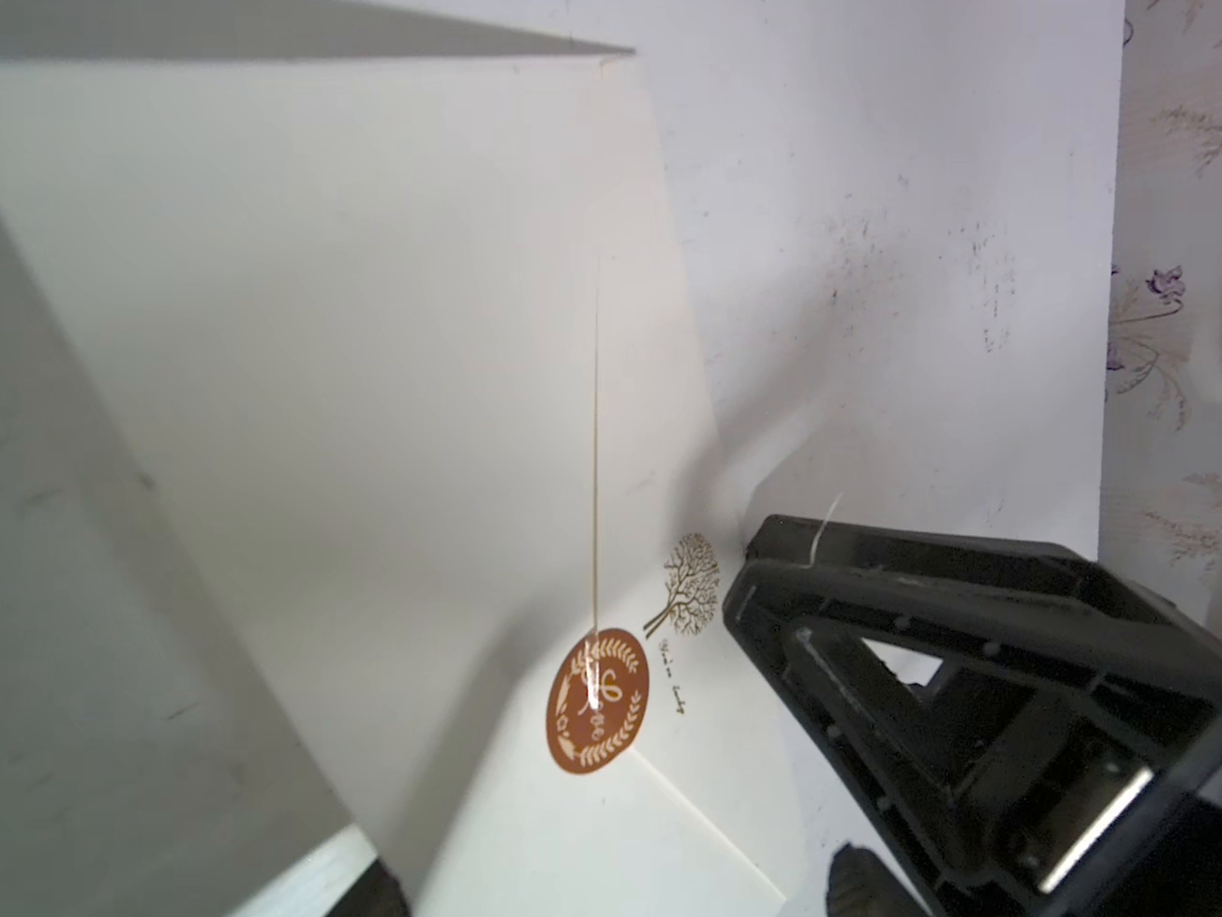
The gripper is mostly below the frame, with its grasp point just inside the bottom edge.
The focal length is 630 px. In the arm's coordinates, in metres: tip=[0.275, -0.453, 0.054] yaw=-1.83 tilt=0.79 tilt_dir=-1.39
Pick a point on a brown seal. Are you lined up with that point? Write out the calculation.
Brown seal: at (597, 701)
Spot straight below the gripper: (507, 775)
Gap right in the picture ≈ 0.022 m
Gap up in the picture ≈ 0.008 m
Picture right, in the arm's axes = (cos(yaw), sin(yaw)) = (cos(-1.83), sin(-1.83)) = (-0.256, -0.967)
Picture up, in the arm's axes = (-sin(yaw), cos(yaw)) = (0.967, -0.256)
Move = gap right · picture right + gap up · picture up = 0.022 · (-0.256, -0.967) + 0.008 · (0.967, -0.256) = (0.002, -0.023) m
New position = tip + move = (0.275, -0.453) + (0.002, -0.023) = (0.277, -0.476) m
Length of the move = √(0.002² + (-0.023)²) = 0.023 m
Lined up (within 0.02 m)? 0.023 ≥ 0.02, so no
